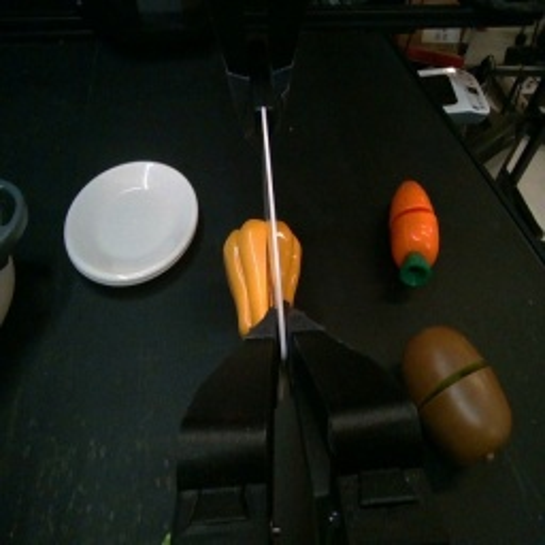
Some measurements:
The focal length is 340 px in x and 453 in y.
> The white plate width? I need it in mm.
Around 104 millimetres
